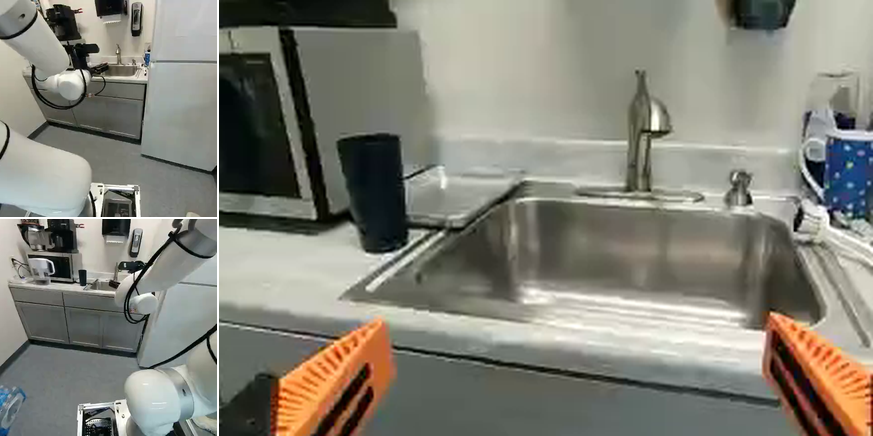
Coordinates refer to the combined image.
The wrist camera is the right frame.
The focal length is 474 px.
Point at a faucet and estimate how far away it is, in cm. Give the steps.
Pixel: (640, 141)
Edge pixels: (646, 195), (650, 96)
Size in pixels = √((650 - 646)² + (195 - 96)²) = 99 px
Physical size ≈ 19.1 cm
Distance from the camera = focal length × physical size / size in pixels = 474 × 19.1 / 99 = 91.4 cm
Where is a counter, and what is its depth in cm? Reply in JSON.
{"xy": [239, 284], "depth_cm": 63.5}
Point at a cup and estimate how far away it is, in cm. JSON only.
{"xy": [372, 195], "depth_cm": 68.8}
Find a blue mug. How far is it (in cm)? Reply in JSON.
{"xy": [852, 171], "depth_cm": 78.8}
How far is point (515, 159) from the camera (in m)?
1.088
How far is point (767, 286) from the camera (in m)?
0.811
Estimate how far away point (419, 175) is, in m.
1.045
